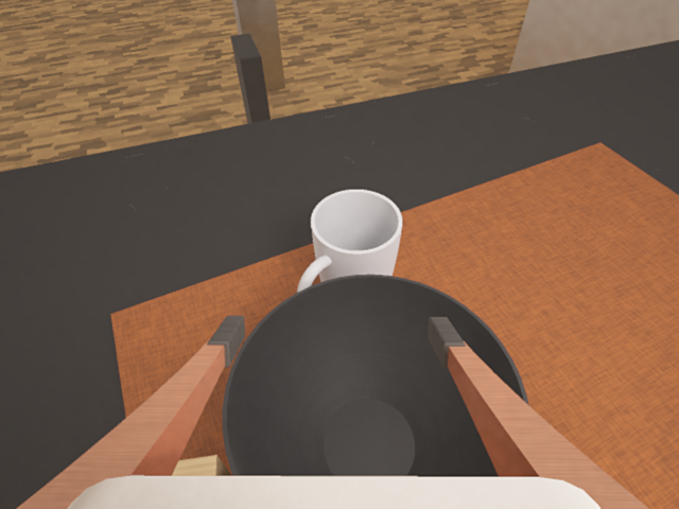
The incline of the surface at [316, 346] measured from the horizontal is 58°.
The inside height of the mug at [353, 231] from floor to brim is 89 millimeters.
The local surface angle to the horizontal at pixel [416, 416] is 42°.
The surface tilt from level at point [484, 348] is 80°.
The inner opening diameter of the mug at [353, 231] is 72 millimeters.
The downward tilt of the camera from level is 49°.
